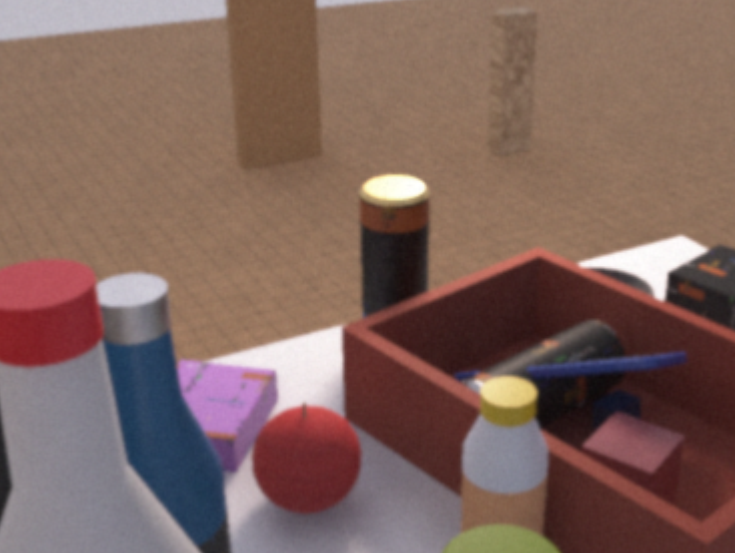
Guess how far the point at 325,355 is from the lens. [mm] about 844mm
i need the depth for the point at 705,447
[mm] about 713mm
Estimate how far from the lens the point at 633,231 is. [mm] about 2890mm
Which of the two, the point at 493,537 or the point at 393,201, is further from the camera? the point at 393,201
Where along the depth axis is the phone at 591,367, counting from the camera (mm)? about 684mm
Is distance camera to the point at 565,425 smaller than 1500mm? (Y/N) Y
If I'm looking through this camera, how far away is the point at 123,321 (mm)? about 431mm
